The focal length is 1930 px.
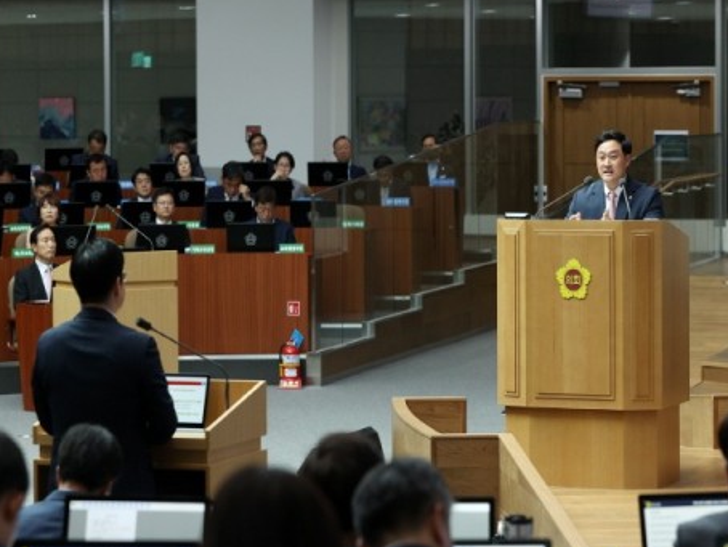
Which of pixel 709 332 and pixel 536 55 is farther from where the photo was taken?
pixel 536 55

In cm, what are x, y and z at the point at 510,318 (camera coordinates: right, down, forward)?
(63, 19, 827)

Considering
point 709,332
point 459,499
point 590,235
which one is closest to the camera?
point 459,499

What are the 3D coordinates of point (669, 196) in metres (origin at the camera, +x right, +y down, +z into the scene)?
(2.39, -0.60, 15.02)

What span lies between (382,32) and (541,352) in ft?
41.1

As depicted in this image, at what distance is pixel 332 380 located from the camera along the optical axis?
13.7 m

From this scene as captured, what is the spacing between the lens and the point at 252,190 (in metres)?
15.6

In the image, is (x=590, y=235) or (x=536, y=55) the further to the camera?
(x=536, y=55)

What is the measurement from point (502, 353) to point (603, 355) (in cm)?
45

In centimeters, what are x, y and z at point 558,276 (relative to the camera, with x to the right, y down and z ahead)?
(83, 1, 816)

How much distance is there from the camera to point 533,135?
715 inches

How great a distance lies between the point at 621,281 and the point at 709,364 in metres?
2.49

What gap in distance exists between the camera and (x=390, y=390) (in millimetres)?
13057

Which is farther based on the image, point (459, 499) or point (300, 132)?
point (300, 132)

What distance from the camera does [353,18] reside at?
66.8ft

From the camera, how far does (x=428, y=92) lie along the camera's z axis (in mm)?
20359

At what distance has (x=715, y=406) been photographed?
8.87m

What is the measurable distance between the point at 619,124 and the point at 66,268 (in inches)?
397

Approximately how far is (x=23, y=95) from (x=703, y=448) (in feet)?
44.6

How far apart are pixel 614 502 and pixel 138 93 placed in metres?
14.0

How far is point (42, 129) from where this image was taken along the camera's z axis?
70.4 feet

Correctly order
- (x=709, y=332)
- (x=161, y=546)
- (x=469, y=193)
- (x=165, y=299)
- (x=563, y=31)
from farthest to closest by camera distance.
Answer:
1. (x=563, y=31)
2. (x=469, y=193)
3. (x=709, y=332)
4. (x=165, y=299)
5. (x=161, y=546)

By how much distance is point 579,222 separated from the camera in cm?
810
